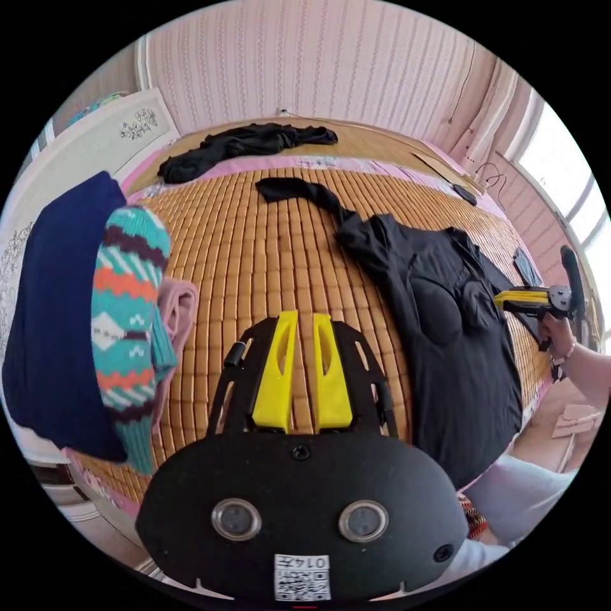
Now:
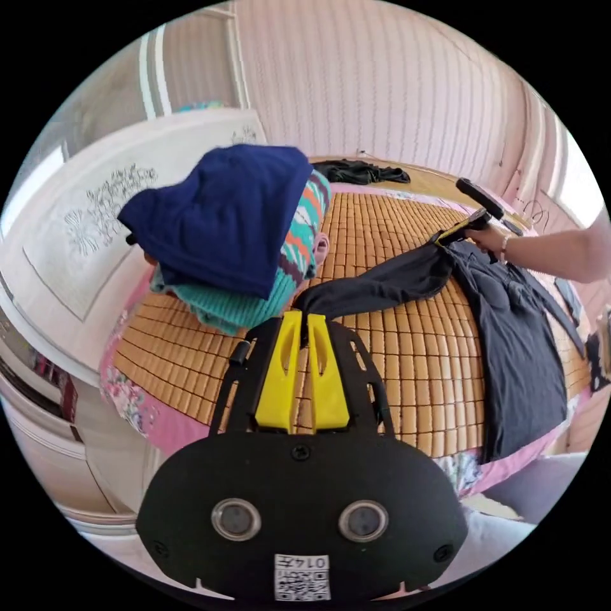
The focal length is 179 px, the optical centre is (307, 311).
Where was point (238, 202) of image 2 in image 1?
out of view
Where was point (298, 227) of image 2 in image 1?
[109, 353]
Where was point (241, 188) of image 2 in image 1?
out of view
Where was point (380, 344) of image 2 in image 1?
hidden
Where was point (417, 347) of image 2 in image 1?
hidden
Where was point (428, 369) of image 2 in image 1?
hidden
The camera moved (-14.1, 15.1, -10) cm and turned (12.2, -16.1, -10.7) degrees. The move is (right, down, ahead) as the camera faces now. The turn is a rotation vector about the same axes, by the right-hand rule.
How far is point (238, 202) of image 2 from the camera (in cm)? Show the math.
In image 1: out of view, so can't triangulate
Depth by eye ~ 20.4 cm
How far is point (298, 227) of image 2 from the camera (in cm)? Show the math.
In image 1: (109, 353)
Lens distortion: too large to triangulate
Depth by eye ~ 23.8 cm
